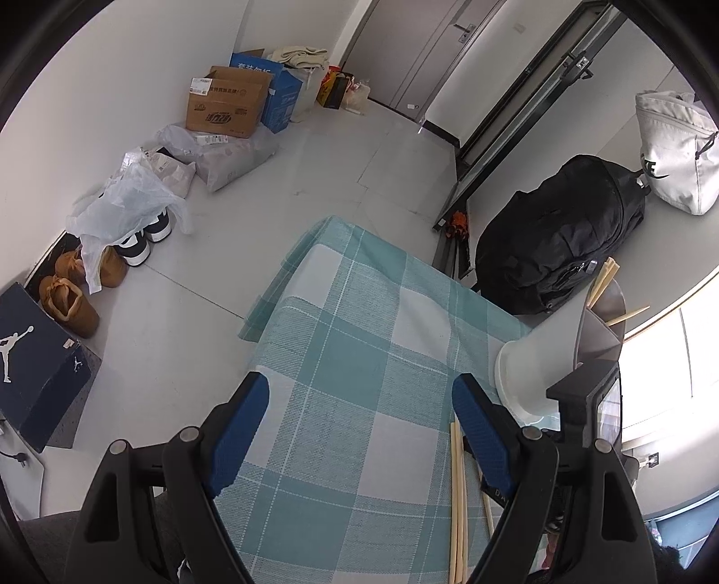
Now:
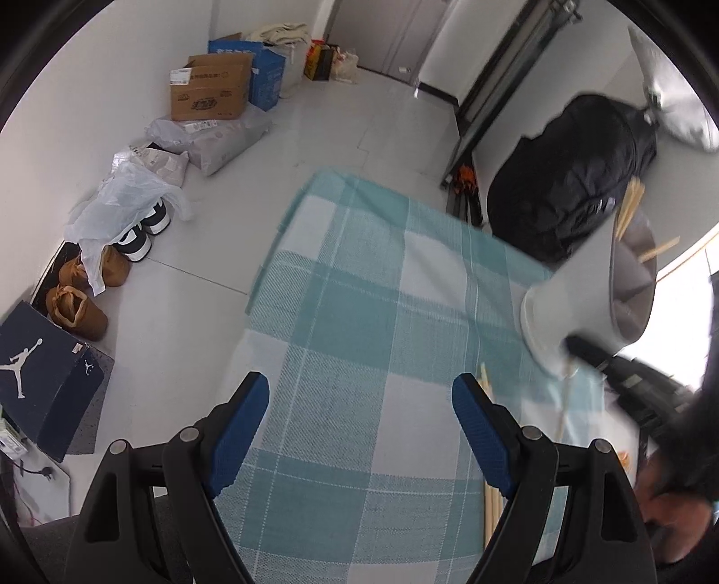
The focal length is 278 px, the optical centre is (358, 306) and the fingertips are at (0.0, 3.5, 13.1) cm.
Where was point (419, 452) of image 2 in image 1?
[398, 480]
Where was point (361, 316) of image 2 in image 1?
[357, 362]
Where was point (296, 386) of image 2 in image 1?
[300, 418]
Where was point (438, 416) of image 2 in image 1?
[416, 452]
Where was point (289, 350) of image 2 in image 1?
[295, 386]
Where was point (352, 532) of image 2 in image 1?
[338, 544]
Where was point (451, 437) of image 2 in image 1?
[425, 469]
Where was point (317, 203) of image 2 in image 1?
[326, 252]
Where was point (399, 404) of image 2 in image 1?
[384, 439]
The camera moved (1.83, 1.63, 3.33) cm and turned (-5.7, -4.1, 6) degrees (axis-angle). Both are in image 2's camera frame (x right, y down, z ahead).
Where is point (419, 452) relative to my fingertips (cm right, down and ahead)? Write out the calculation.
Match in image 1: (398, 480)
Lens distortion: too large to triangulate
Depth by eye ≈ 17.9 cm
Right of the camera ≈ 4.5 cm
Down from the camera ≈ 10.6 cm
Offset = (right, down, depth) − fingertips = (4.5, 10.6, 17.9) − (0.0, 3.5, 13.1) = (4.5, 7.1, 4.8) cm
Is that point where the fingertips would close? no
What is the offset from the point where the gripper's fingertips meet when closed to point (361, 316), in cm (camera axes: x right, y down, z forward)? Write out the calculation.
Match in image 1: (357, 362)
Lens distortion: small
Without the rotation = (357, 362) rotated by (5.7, 4.1, -6) degrees = (381, 333)
Shift in x = 381 − 361 = 20 px
Pixels from centre = 381 − 358 = 23 px
Depth = (focal length × move right − pixels from centre × move ahead) / shift = (278 × 1.83 − 23 × 3.33) / 20 = (508.74 − 76.59) / 20 = 432.15 / 20 = 21.6 cm
Right of the camera = (x − centre x) × depth / focal length = (361 − 358) × 21.6 / 278 = 0.2 cm
Down from the camera = (y − centre y) × depth / focal length = (316 − 306) × 21.6 / 278 = 0.8 cm
Offset = (right, down, depth) − fingertips = (0.2, 0.8, 21.6) − (0.0, 3.5, 13.1) = (0.2, -2.7, 8.5) cm
Is that point where the fingertips would close? no
